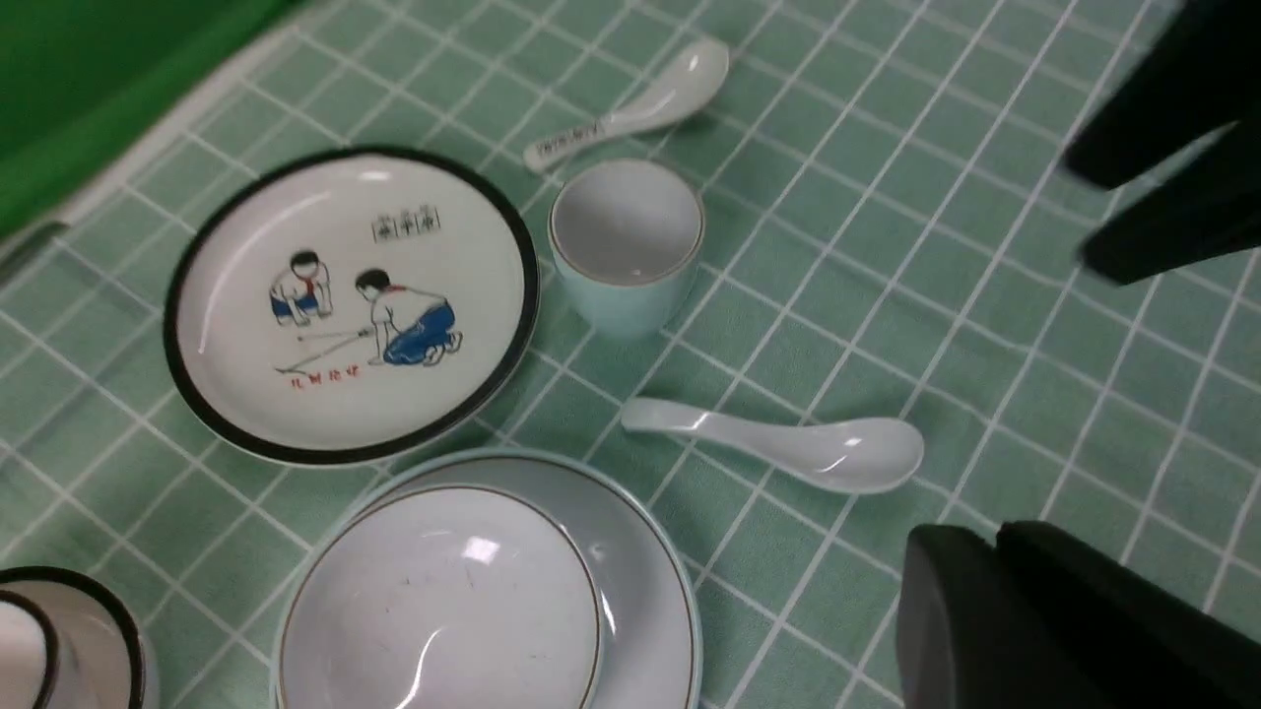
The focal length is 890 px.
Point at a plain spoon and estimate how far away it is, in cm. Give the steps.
Location: (681, 92)
Edge pixels: (570, 155), (728, 56)
Size in the image = √((728 - 570)² + (155 - 56)²) = 186 px
Physical size ≈ 11.0 cm
Distance from the camera = focal length × physical size / size in the image = 890 × 11.0 / 186 = 52.6 cm
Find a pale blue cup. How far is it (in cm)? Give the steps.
Location: (628, 213)
Edge pixels: (626, 160), (626, 339)
Size in the image = 339 - 160 = 179 px
Physical size ≈ 9.3 cm
Distance from the camera = focal length × physical size / size in the image = 890 × 9.3 / 179 = 46.2 cm
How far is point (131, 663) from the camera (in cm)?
34.4
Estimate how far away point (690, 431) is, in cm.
43.6
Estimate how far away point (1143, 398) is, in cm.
45.6
